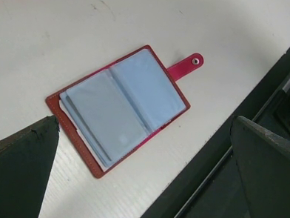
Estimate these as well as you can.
- the card holder at (119,108) distance from lens: 13.3 inches
- closer to camera (point (193,26) vs point (185,212)): point (185,212)
- distance camera to point (135,12): 15.6 inches
- distance camera to point (7,12): 12.4 inches
- Euclidean point (5,37)–point (193,26): 10.6 inches
- point (226,87) camera depth: 17.3 inches
- point (5,37) z distance from camera: 12.1 inches
